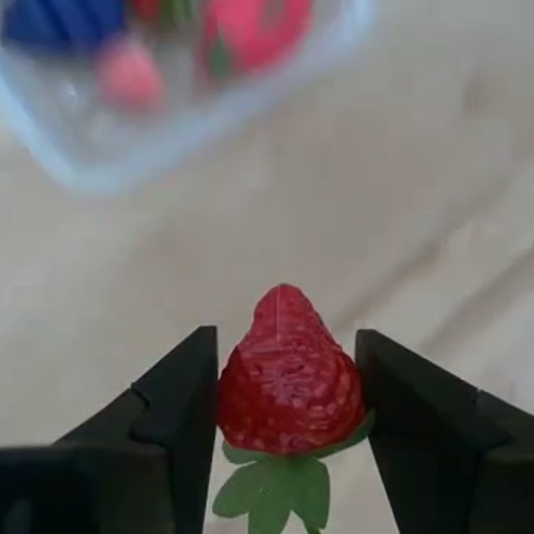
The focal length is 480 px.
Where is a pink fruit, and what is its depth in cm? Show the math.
Position in the image: (126, 71)
Edges: (102, 91), (155, 64)
Size in pixels = √((155 - 102)² + (91 - 64)²) = 59 px
Physical size ≈ 3.0 cm
Distance from the camera = focal length × physical size / size in pixels = 480 × 3.0 / 59 = 24.4 cm
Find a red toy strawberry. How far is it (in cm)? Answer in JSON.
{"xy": [292, 410], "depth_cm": 9.0}
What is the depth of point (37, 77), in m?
0.244
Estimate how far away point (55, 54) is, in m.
0.225
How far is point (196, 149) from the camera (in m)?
0.264
